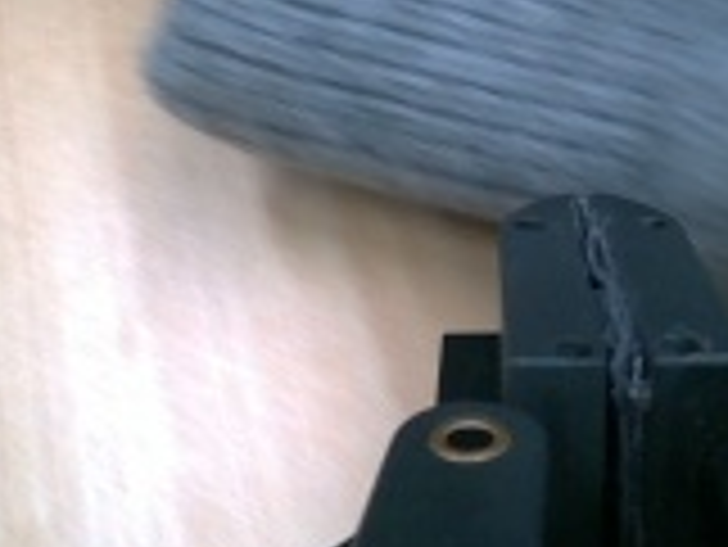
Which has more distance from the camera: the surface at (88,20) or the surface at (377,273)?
The surface at (88,20)
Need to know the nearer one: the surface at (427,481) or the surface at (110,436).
The surface at (427,481)
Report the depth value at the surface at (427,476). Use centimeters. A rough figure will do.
7 cm
